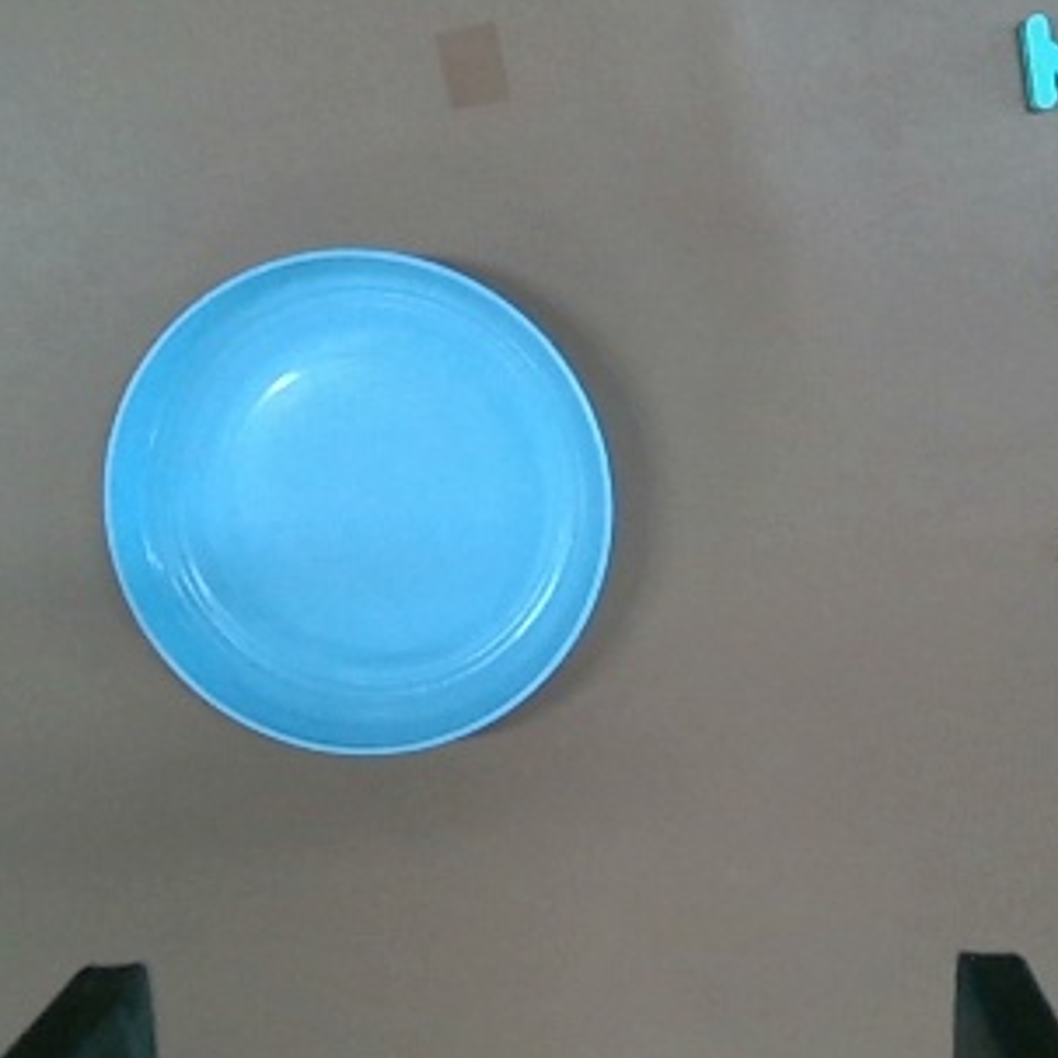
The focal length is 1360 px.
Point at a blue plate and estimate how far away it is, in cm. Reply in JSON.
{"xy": [361, 476], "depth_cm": 53.9}
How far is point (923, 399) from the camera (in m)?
0.535
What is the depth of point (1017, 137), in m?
0.522
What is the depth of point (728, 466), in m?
0.541
